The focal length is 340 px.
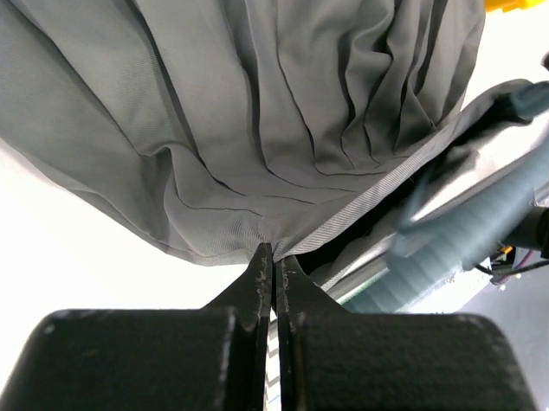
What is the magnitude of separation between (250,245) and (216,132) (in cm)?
9.3

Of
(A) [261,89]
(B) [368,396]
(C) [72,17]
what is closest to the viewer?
(B) [368,396]

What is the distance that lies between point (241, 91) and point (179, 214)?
0.103 meters

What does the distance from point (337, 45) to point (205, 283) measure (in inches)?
8.92

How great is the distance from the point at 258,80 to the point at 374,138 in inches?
4.54

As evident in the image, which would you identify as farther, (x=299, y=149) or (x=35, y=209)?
(x=299, y=149)

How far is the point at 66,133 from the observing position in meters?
0.222

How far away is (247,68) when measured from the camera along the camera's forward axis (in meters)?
0.255

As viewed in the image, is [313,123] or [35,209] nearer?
[35,209]

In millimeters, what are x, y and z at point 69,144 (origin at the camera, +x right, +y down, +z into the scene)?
(-136, -40, 223)

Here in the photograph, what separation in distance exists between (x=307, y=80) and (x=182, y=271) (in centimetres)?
18.9

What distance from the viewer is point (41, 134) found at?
21.6cm

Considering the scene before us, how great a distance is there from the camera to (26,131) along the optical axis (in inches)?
8.37

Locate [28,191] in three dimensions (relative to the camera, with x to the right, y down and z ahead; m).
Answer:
(-0.169, -0.010, 0.230)

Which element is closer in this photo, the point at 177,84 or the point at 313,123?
the point at 177,84

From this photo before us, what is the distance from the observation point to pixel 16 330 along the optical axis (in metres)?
0.234

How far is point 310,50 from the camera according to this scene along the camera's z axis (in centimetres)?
25.9

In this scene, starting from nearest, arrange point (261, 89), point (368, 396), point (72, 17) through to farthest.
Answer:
point (368, 396)
point (72, 17)
point (261, 89)

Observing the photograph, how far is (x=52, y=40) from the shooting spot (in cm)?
20.8

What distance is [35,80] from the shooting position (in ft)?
0.689

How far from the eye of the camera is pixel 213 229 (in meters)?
0.233

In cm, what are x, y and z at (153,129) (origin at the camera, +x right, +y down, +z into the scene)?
(-8.8, -5.5, 24.4)

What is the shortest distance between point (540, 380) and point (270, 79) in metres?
0.787
